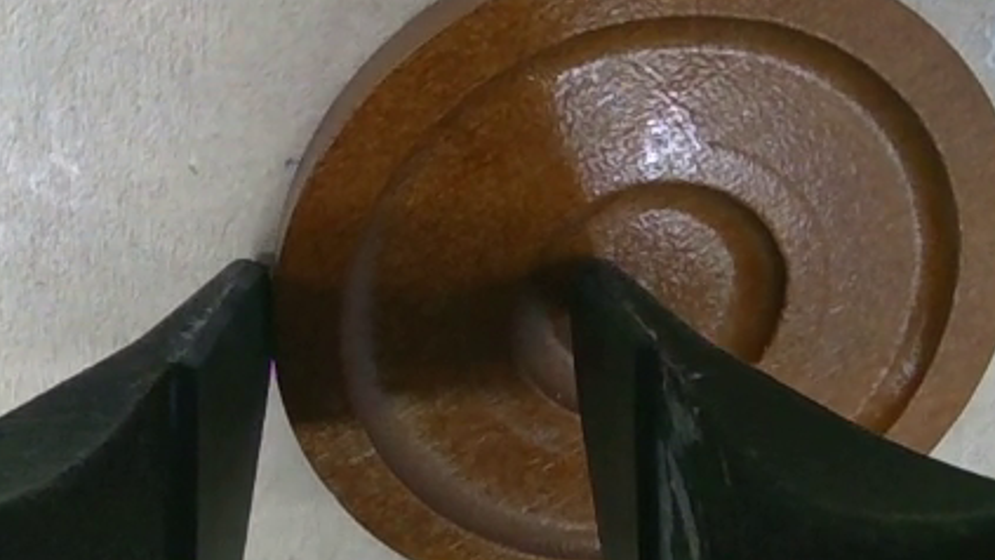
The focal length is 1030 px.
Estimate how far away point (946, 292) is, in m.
0.150
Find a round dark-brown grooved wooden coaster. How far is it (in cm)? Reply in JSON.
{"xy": [666, 104], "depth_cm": 13.7}
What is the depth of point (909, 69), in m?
0.137
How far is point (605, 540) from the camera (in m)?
0.122
